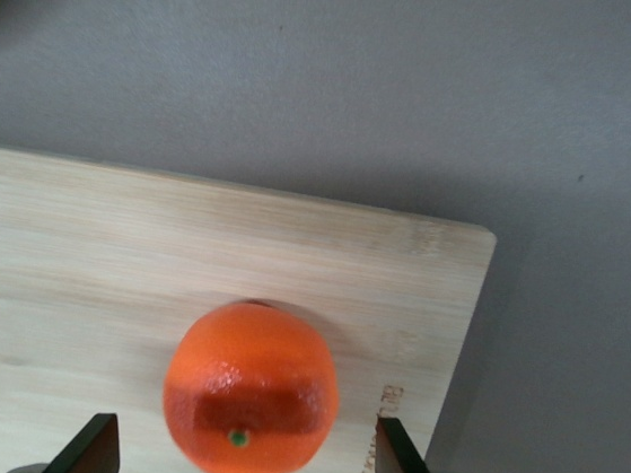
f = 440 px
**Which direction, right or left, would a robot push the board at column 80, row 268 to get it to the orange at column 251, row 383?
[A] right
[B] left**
A

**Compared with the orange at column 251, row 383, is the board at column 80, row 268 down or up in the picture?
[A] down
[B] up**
B

